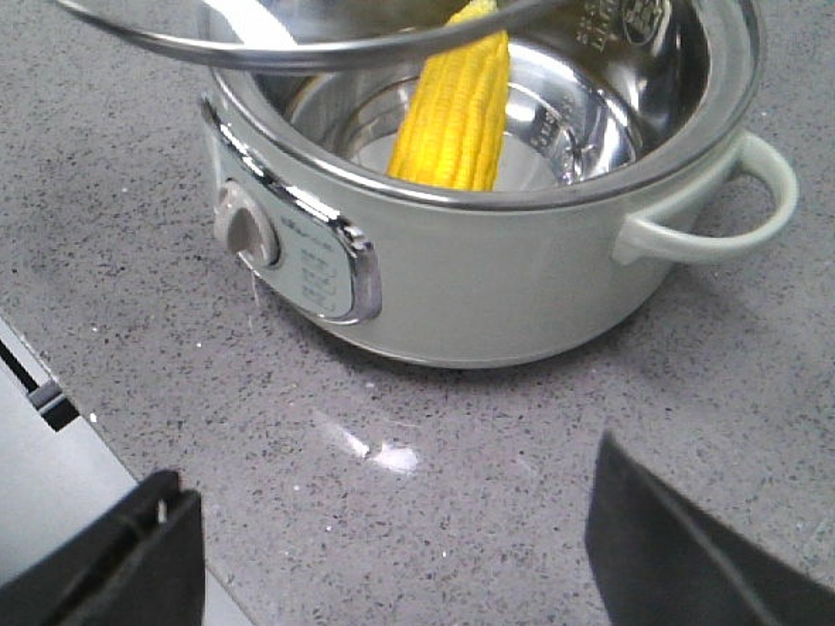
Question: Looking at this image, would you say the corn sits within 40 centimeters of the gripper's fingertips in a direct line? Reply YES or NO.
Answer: YES

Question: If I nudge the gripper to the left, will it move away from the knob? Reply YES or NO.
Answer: NO

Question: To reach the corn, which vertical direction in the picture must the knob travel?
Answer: up

